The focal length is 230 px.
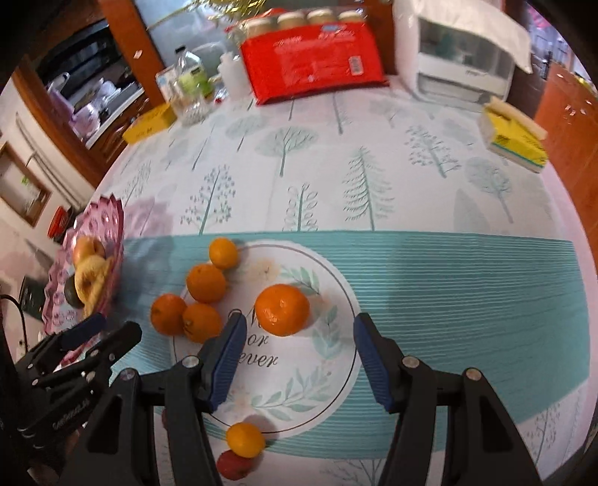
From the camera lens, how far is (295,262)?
233mm

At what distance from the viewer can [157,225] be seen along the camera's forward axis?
0.30 m

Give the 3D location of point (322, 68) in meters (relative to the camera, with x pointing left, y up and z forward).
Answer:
(-0.045, 0.375, 0.338)

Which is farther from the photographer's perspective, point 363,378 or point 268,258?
point 268,258

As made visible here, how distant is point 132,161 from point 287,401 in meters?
0.61

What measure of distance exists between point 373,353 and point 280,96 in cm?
47.5

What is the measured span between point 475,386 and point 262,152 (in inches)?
14.31

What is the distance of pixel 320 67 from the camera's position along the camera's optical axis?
0.34 metres

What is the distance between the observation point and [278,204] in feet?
0.89

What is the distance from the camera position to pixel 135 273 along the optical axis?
26.7 centimetres

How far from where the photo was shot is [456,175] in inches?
9.86

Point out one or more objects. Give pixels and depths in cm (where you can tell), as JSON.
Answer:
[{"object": "white printed plate", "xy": [299, 385], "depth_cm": 18.0}, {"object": "yellow pack", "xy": [516, 138]}, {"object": "white appliance", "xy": [464, 56]}, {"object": "pink scalloped glass plate", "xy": [108, 221]}, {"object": "red lychee", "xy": [232, 465]}, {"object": "small orange", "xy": [244, 439], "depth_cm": 14.0}]

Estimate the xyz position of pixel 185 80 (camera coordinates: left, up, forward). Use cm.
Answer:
(29.7, 45.7, 40.3)

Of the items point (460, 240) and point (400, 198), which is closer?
point (460, 240)

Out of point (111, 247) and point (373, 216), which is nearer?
point (373, 216)

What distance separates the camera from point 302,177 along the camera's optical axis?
0.28 m

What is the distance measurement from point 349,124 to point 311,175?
0.14 metres

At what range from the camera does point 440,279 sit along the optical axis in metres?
0.20
